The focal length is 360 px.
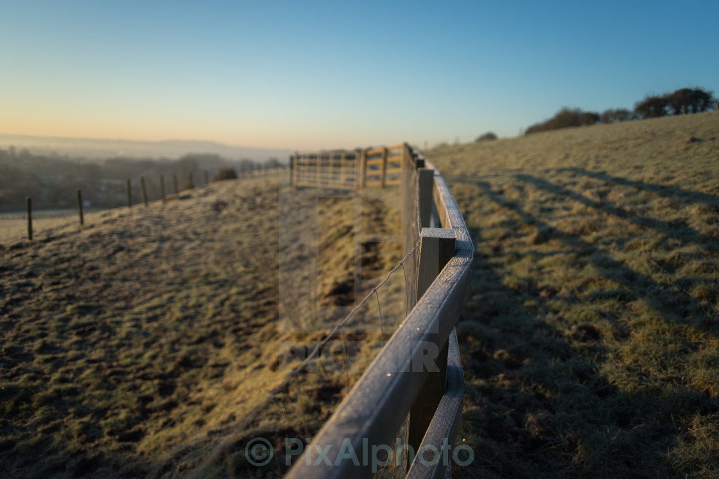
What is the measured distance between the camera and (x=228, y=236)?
459 inches

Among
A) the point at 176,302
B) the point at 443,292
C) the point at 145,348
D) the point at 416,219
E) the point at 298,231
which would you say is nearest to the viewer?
the point at 443,292

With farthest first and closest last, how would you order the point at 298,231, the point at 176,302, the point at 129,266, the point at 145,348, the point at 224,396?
the point at 298,231 > the point at 129,266 > the point at 176,302 > the point at 145,348 > the point at 224,396

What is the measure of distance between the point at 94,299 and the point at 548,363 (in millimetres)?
8153

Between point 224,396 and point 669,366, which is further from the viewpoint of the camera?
point 224,396

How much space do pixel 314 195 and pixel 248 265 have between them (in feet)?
22.2

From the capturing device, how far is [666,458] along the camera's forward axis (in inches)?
79.3

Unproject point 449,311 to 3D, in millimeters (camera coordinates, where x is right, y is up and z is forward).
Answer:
(285, -229, 1132)

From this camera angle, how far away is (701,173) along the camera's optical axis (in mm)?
5590

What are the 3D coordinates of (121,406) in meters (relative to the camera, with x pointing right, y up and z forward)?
(-2.81, -1.97, 4.23)

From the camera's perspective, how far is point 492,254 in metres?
5.52

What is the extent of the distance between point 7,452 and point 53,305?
13.9 feet

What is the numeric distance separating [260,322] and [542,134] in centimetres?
2052

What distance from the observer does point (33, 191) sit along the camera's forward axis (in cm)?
1178

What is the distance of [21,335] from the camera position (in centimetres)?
564

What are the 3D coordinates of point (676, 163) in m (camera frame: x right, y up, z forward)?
(5.71, 1.37, 6.47)

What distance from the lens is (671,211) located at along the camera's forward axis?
15.9 feet

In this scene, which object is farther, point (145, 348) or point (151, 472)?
point (145, 348)

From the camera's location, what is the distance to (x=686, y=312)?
3139 millimetres

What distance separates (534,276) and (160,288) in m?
7.49

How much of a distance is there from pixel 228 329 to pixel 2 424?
286cm

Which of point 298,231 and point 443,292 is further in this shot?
point 298,231

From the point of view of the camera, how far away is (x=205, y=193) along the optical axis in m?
20.0
